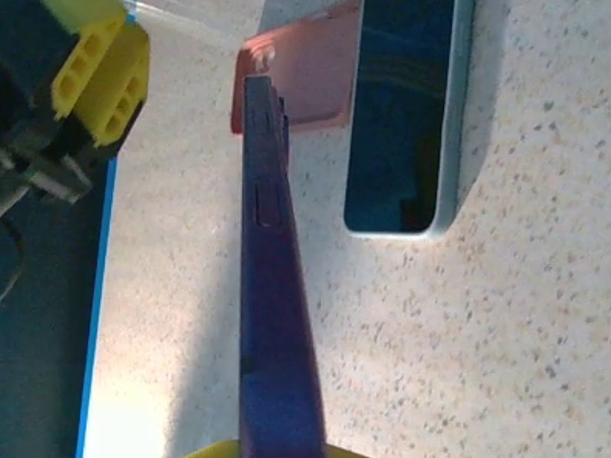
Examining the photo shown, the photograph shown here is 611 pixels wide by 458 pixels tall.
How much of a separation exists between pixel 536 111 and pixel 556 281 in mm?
71

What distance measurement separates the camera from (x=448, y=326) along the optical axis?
0.278 metres

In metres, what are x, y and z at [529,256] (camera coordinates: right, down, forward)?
(0.091, 0.011, 0.248)

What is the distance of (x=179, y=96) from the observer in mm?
599

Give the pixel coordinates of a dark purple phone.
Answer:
(275, 338)

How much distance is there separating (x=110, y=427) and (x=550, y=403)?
1.782 feet

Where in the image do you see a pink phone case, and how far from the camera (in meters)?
(303, 65), 0.407 meters

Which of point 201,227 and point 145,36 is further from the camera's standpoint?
point 201,227

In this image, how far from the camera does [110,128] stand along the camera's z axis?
0.319 metres

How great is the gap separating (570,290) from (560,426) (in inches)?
2.00

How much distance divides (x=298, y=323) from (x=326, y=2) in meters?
0.362

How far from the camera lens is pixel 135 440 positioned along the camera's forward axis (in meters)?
0.583

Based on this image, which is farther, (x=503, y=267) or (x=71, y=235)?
(x=71, y=235)

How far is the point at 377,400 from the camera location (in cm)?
31.0

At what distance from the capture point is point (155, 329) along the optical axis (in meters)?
0.576

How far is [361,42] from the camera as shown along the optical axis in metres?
0.343

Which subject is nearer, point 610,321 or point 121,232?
point 610,321

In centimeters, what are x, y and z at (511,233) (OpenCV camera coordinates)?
(8.6, 0.2, 25.7)

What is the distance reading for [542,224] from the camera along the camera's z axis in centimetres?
24.6
